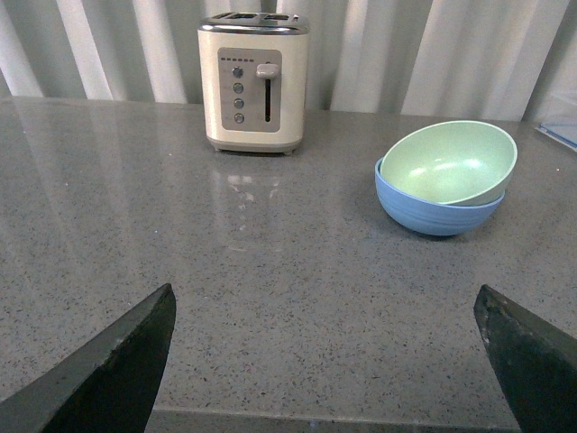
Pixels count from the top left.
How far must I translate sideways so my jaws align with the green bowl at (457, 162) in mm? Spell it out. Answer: right one hundred ninety-three millimetres
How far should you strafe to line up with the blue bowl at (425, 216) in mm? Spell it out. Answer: right one hundred thirty-one millimetres
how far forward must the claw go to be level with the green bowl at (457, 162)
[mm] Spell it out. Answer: three hundred twenty-seven millimetres
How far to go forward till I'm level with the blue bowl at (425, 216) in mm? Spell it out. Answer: two hundred forty millimetres
